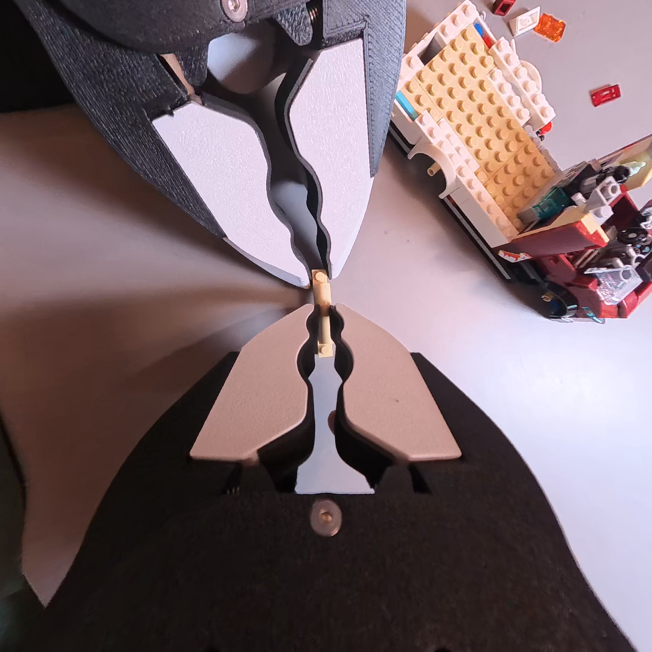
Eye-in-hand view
### Which one is deeper in the image, the point at (x=139, y=95) or the point at (x=46, y=381)?
The point at (x=46, y=381).

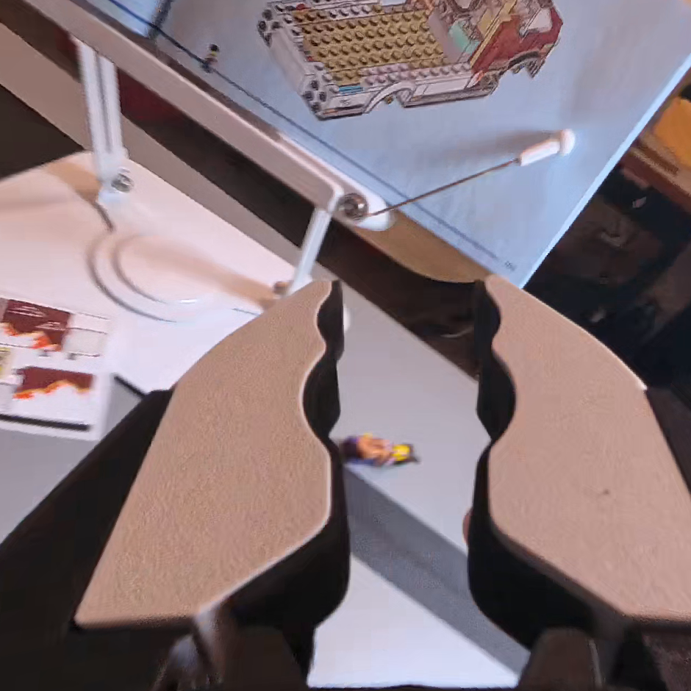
### Which one is deeper in the image, the point at (x=506, y=426) or the point at (x=448, y=42)?
The point at (x=448, y=42).

